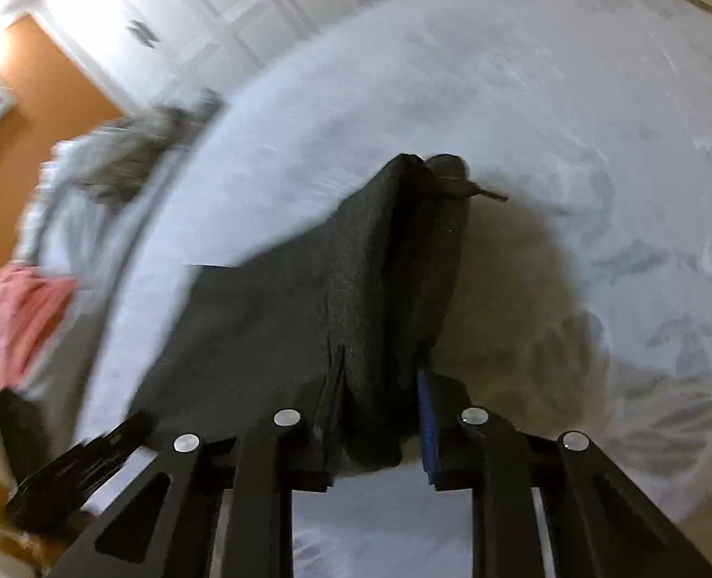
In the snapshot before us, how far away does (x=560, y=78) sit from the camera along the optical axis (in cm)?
21.6

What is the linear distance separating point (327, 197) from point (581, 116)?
0.240 metres

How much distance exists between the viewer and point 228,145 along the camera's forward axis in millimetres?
693

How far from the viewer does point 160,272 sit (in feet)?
1.764

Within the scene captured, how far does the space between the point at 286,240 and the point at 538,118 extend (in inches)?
9.94

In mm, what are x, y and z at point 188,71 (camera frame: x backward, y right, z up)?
(-1648, -1119, 1377)

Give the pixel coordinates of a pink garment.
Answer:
(27, 311)

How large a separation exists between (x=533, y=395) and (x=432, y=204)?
102 millimetres

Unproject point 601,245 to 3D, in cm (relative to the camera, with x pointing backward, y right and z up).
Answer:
(-14.5, 13.2, 2.2)

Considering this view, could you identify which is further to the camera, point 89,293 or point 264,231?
point 89,293

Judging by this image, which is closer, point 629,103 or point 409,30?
point 629,103

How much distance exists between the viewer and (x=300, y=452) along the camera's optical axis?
7.3cm

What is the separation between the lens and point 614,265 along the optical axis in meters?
0.136

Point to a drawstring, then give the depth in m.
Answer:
[486, 193], 0.186 m

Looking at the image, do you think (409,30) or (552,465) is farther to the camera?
(409,30)

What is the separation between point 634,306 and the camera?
122 millimetres

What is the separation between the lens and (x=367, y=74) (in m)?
0.447

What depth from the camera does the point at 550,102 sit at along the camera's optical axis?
0.210 meters

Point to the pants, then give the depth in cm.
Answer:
(284,305), 27.3 cm

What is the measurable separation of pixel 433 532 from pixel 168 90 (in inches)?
101.32
